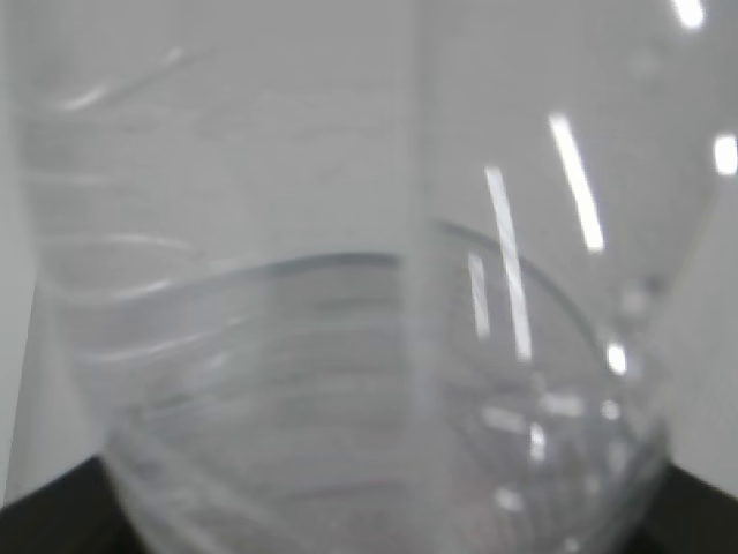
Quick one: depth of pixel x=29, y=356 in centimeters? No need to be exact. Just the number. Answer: 44
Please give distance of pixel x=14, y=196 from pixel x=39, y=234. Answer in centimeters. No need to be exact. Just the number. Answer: 4
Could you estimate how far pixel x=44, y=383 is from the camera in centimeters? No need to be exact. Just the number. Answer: 43
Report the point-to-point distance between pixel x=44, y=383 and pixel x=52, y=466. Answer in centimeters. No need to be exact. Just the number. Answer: 6
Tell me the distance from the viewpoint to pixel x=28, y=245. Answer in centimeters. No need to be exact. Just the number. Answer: 45
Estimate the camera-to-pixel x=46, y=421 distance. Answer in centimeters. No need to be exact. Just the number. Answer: 43
